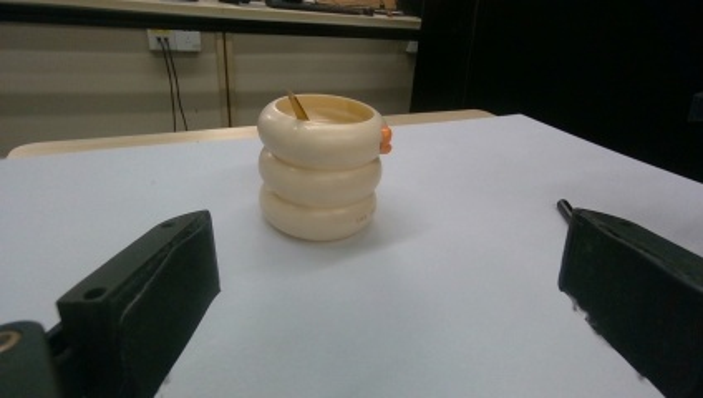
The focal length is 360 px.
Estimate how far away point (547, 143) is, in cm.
57.1
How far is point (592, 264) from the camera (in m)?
0.078
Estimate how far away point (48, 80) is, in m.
1.126
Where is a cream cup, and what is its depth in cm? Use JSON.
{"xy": [320, 166], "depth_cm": 25.5}
